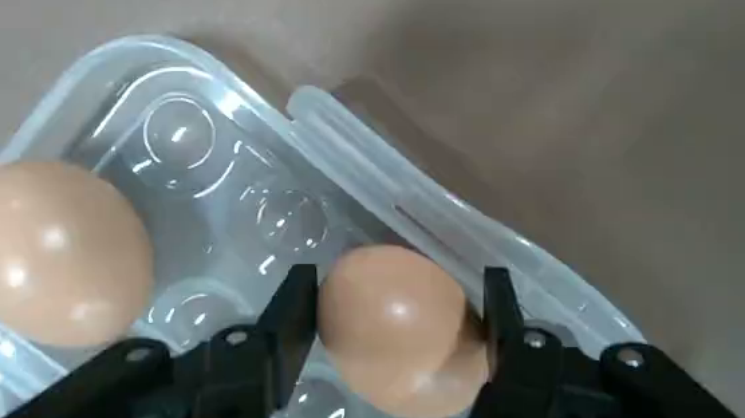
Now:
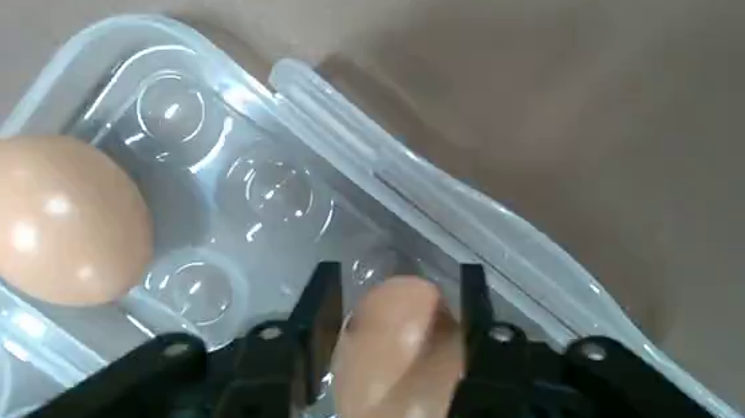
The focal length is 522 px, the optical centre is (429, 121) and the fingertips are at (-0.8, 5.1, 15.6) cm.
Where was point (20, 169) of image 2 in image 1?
[17, 200]
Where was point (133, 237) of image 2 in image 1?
[132, 268]
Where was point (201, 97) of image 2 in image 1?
[211, 120]
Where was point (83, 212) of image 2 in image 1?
[79, 243]
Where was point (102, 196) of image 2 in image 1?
[101, 224]
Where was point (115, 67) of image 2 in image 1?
[121, 90]
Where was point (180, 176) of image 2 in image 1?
[187, 204]
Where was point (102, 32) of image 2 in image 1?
[107, 54]
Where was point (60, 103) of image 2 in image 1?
[62, 129]
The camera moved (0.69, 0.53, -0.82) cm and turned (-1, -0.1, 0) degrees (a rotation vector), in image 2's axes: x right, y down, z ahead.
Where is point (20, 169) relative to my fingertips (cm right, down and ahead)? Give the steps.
In image 1: (17, 200)
Lens distortion: small
With the camera's turn undone = (17, 200) rotated by (1, 0.1, 0) degrees = (19, 191)
Disparity in y = 191 - 169 = 22 px
Pixels from centre = 191 - 121 = 70 px
Depth = (focal length * move down - pixels from centre * move ahead) / disparity = (522 * 0.53 - 70 * (-0.82)) / 22 = (276.66 - (-57.4)) / 22 = 334.06 / 22 = 15.2 cm
Right of the camera ≈ -12.1 cm
Down from the camera ≈ 1.4 cm
Offset = (right, down, depth) - fingertips = (-12.1, 1.4, 15.2) - (-0.8, 5.1, 15.6) = (-11.3, -3.7, -0.4) cm
Between the fingers? no
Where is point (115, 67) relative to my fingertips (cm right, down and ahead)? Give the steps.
In image 1: (121, 90)
Lens distortion: small
With the camera's turn undone = (121, 90) rotated by (1, 0.1, 0) degrees = (122, 81)
Disparity in y = 81 - 67 = 14 px
Pixels from centre = 81 - 121 = -40 px
Depth = (focal length * move down - pixels from centre * move ahead) / disparity = (522 * 0.53 - (-40) * (-0.82)) / 14 = (276.66 - 32.8) / 14 = 243.86 / 14 = 17.4 cm
Right of the camera = (x - centre x) * depth / focal length = (115 - 429) * 17.4 / 522 = -10.5 cm
Down from the camera = (y - centre y) * depth / focal length = (67 - 121) * 17.4 / 522 = -1.8 cm
Offset = (right, down, depth) - fingertips = (-10.5, -1.8, 17.4) - (-0.8, 5.1, 15.6) = (-9.7, -6.9, 1.8) cm
Between the fingers? no
